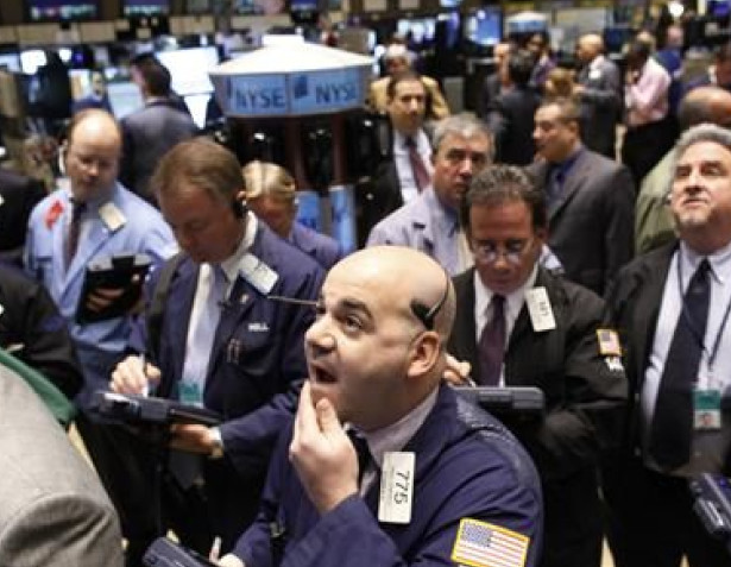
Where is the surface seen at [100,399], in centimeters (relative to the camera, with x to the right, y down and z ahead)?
(-63, 28, 224)

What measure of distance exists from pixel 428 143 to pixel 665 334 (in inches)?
97.9

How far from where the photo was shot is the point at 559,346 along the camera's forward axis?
224cm

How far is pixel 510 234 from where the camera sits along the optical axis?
2.22 m

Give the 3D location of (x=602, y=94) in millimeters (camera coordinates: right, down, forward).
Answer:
(1836, -1467, 7223)

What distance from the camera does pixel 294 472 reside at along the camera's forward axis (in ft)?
5.50

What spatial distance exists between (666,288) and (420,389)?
1.27 meters

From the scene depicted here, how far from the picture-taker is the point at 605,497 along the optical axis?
2.74 m

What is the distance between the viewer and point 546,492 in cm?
229

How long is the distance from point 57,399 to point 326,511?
4.73ft

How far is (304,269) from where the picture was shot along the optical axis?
2483 millimetres

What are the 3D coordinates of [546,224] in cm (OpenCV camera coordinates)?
(45, -15, 232)

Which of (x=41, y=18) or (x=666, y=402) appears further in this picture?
(x=41, y=18)

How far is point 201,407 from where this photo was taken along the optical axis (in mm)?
2439

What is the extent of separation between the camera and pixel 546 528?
2296mm

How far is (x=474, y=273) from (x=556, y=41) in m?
16.3

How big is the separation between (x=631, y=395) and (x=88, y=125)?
6.87 ft

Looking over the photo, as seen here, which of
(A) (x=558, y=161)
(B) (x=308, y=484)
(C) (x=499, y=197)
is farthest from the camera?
(A) (x=558, y=161)

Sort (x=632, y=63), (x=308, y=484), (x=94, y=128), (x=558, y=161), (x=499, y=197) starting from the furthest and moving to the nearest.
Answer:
(x=632, y=63), (x=558, y=161), (x=94, y=128), (x=499, y=197), (x=308, y=484)

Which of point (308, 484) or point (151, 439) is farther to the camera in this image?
point (151, 439)

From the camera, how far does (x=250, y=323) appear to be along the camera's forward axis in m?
2.40

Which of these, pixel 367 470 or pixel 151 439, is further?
pixel 151 439

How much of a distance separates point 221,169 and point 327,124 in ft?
6.36
